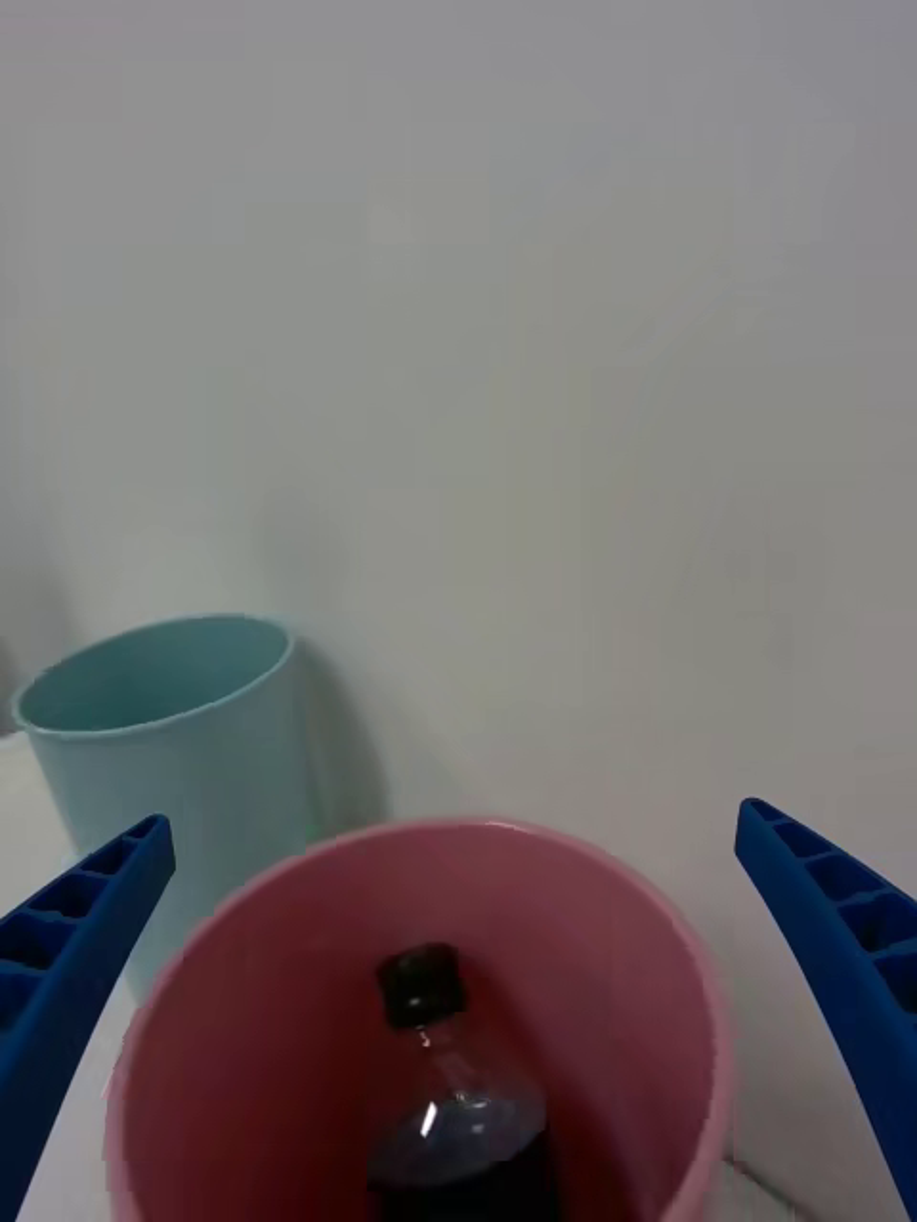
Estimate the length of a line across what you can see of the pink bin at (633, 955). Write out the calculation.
Real size ≈ 16.0 cm
Edges: (136, 1021), (721, 1021)
Size in pixels = 721 − 136 = 585 px
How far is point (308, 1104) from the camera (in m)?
0.270
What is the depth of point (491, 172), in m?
0.285
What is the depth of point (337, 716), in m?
0.508
